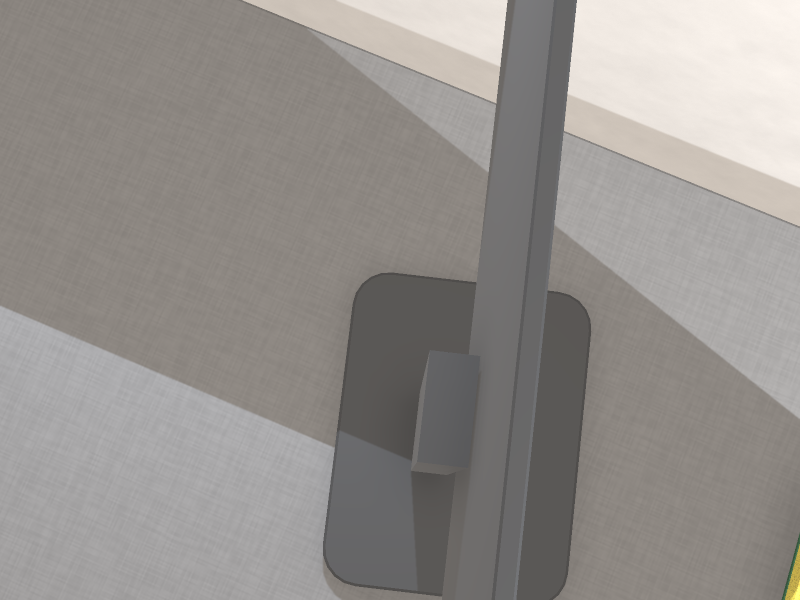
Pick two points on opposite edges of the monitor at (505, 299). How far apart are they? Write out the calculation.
Actual size: about 15.9 cm
Edge pixels: (361, 285), (584, 307)
Apparent size = sqrt((584 - 361)^2 + (307 - 285)^2) = 224 px
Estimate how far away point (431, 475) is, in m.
0.889
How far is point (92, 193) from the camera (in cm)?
92.8
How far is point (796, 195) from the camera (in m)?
1.262
